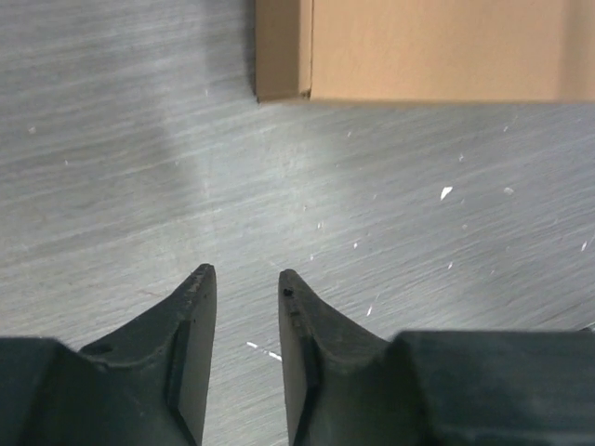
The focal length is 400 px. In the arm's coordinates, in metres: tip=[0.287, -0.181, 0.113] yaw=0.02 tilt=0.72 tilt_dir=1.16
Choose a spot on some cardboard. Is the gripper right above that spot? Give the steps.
Cardboard: pixel (401, 51)
Spot straight below the gripper: (190, 218)
Error right in the image ≈ 0.089 m
Error up in the image ≈ 0.088 m
Image right, in the arm's axes = (cos(yaw), sin(yaw)) = (cos(0.02), sin(0.02)) = (1.000, 0.020)
Image up, in the arm's axes = (-sin(yaw), cos(yaw)) = (-0.020, 1.000)
Move = error right × image right + error up × image up = 0.089 × (1.000, 0.020) + 0.088 × (-0.020, 1.000) = (0.087, 0.090) m
New position = tip + move = (0.287, -0.181) + (0.087, 0.090) = (0.374, -0.091) m
Distance to move = √(0.087² + 0.090²) = 0.125 m
Lined up (within 0.02 m)? 0.125 ≥ 0.02, so no
